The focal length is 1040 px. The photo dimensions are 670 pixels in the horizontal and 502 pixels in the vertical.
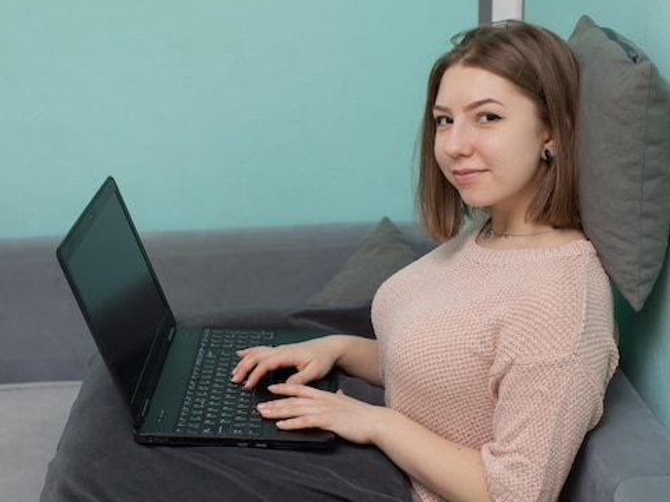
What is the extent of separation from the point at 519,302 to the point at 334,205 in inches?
49.8

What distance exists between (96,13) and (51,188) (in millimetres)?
410

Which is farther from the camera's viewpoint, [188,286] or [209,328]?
[188,286]

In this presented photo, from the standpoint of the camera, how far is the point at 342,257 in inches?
84.1

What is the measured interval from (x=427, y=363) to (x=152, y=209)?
4.22 ft

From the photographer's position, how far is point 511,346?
3.80 ft

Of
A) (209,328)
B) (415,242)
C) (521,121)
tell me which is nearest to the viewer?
(521,121)

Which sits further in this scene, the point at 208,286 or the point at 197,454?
the point at 208,286

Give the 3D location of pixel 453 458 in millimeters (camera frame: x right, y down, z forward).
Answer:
(138, 242, 1208)

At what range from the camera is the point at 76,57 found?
231 centimetres

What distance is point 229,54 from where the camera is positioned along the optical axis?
7.61 feet

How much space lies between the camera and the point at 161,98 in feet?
7.67

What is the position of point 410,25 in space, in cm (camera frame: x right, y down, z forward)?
(17, -50, 232)

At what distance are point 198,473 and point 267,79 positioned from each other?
1.27m

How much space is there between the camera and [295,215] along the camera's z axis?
2.43 meters

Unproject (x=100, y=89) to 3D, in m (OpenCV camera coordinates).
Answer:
(-0.52, -0.36, 2.32)

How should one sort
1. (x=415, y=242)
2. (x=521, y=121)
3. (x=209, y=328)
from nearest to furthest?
(x=521, y=121) < (x=209, y=328) < (x=415, y=242)

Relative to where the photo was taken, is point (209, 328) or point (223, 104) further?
point (223, 104)

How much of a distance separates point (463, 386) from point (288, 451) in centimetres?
23

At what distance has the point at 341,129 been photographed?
2380 mm

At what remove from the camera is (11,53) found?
2.30m

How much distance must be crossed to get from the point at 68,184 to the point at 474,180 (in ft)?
4.42

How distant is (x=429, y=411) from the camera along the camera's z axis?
1293 millimetres
